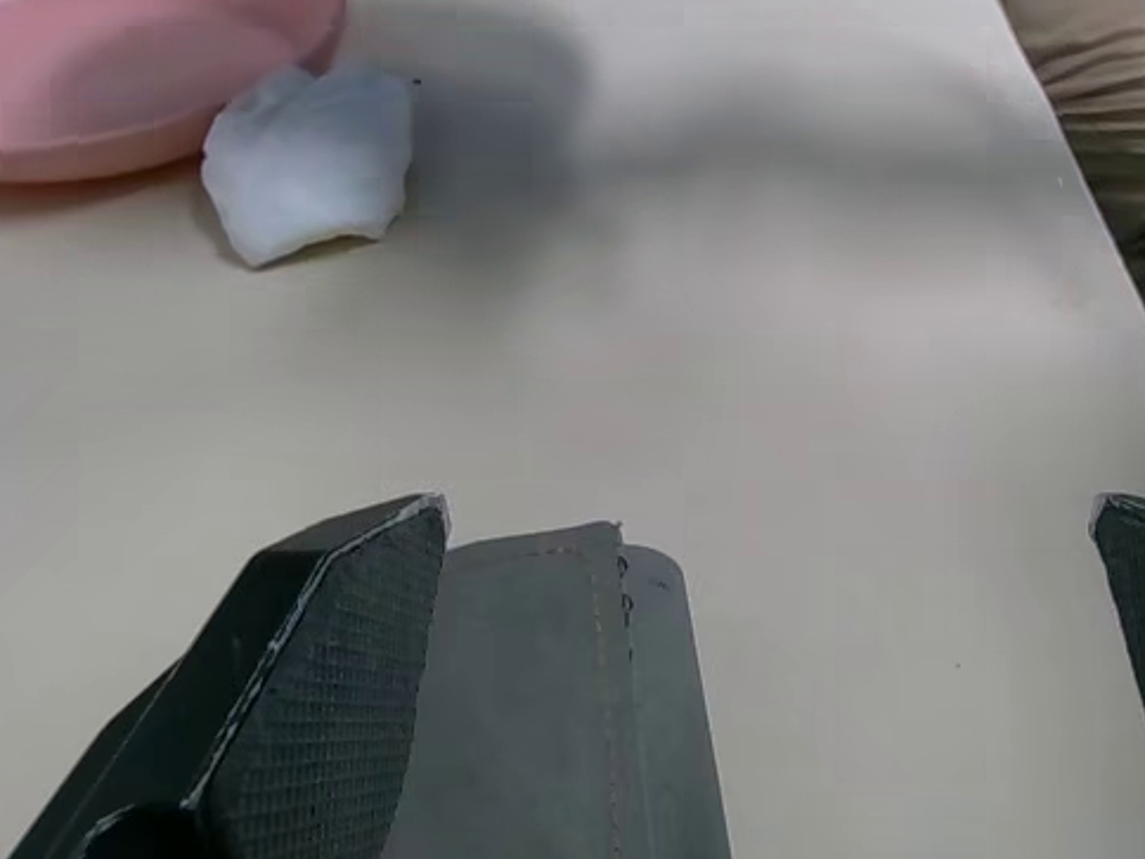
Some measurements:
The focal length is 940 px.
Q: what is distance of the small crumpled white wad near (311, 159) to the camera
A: 12.1 in
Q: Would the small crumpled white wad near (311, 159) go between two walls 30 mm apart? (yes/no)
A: no
